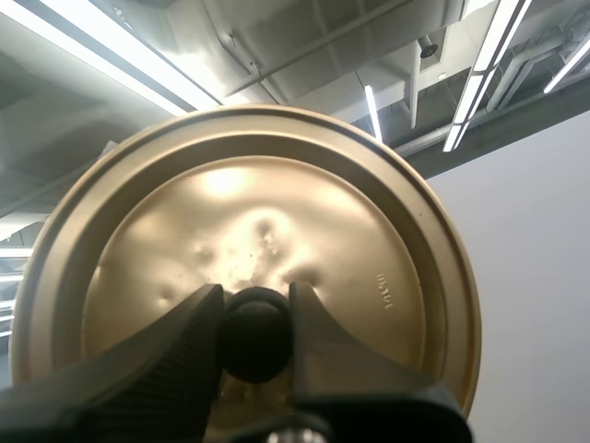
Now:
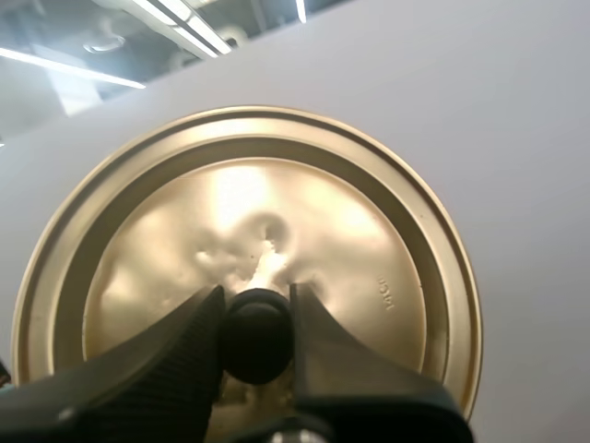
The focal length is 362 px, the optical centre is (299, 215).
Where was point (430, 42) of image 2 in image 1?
[509, 199]
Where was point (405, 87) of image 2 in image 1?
[491, 235]
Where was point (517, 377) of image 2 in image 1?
out of view
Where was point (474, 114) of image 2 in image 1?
[563, 256]
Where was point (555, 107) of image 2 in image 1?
out of view
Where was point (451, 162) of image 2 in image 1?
[548, 300]
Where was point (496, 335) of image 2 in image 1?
out of view
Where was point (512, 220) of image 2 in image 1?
out of view
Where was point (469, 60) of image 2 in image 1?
[548, 211]
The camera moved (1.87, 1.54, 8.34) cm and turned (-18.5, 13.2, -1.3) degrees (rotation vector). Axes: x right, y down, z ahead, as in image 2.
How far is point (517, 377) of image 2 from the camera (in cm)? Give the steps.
Same point in image 1: out of view, so can't triangulate
Depth by eye ≈ 44.7 cm
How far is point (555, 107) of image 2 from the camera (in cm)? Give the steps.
Same point in image 1: out of view, so can't triangulate
Depth by eye ≈ 36.3 cm
